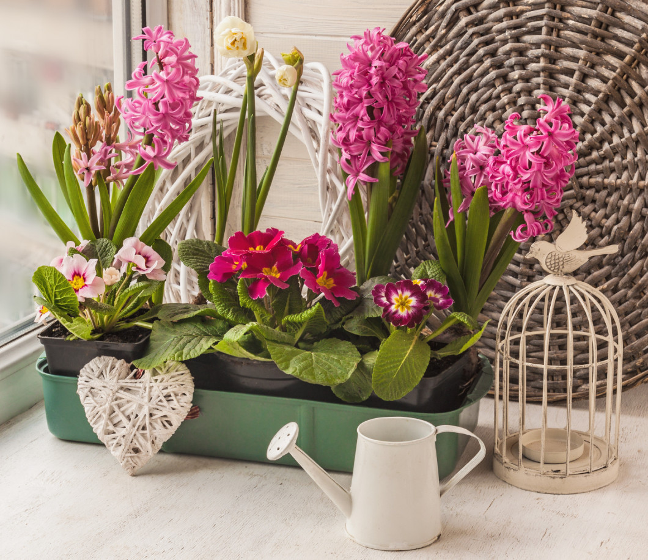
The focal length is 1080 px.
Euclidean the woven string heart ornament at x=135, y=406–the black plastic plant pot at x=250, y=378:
10.6 centimetres
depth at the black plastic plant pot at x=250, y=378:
97.3 centimetres
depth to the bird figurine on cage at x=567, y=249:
91.5 centimetres
